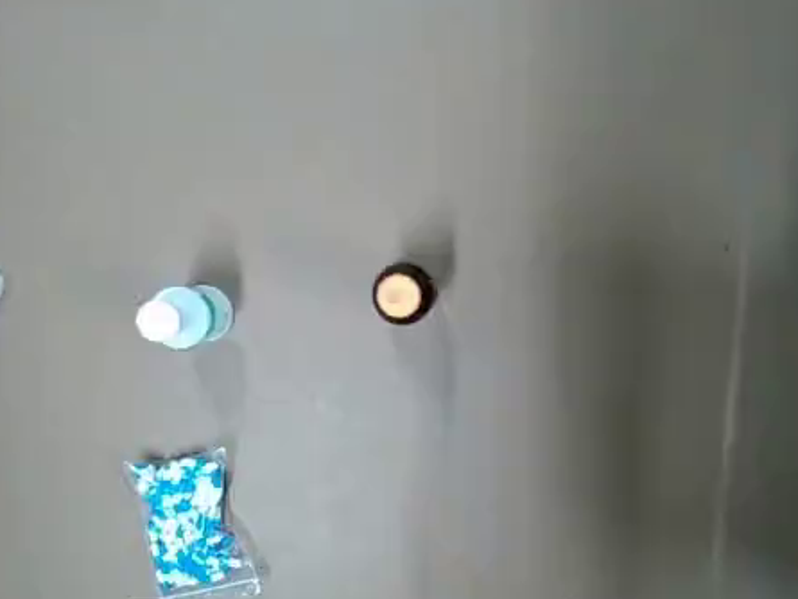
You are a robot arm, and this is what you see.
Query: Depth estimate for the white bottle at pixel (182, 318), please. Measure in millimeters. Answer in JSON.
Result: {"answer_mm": 499}
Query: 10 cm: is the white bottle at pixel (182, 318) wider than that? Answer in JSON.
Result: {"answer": false}
